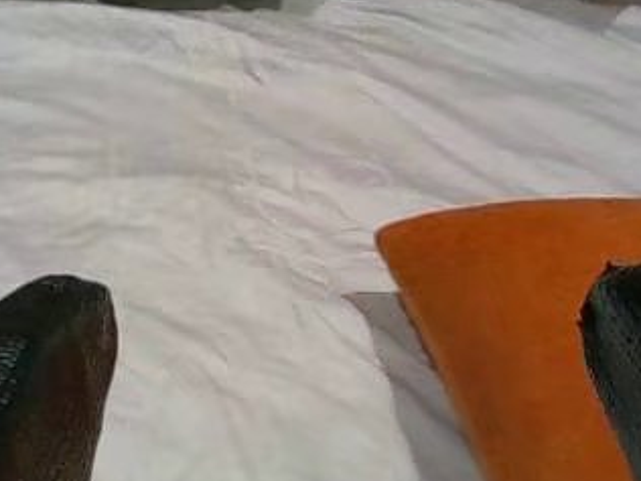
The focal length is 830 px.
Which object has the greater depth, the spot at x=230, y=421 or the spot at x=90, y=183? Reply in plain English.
the spot at x=90, y=183
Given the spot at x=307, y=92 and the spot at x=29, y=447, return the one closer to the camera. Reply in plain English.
The spot at x=29, y=447 is closer.
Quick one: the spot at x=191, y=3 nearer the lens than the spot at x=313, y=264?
no
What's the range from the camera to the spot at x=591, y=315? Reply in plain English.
It's roughly 4.1 in from the lens.
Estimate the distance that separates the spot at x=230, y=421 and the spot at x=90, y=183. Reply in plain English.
roughly 9.9 in
